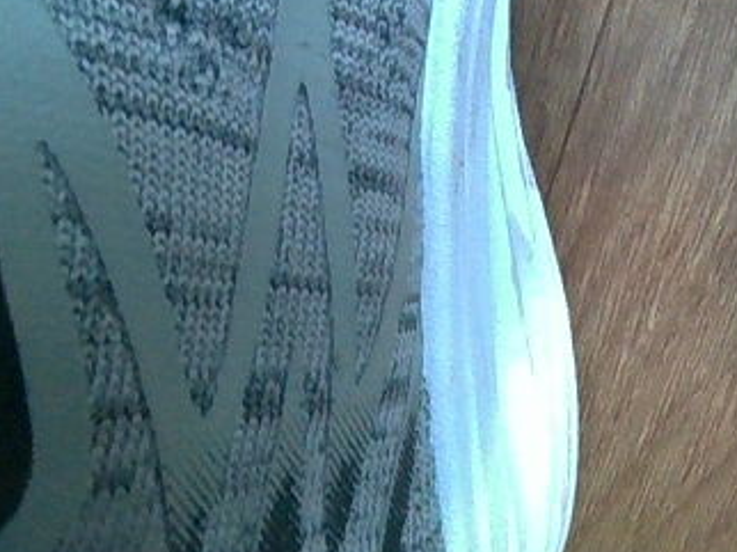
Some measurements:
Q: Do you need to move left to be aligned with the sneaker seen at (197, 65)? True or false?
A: True
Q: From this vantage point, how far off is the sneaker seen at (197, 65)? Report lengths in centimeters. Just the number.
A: 6.4
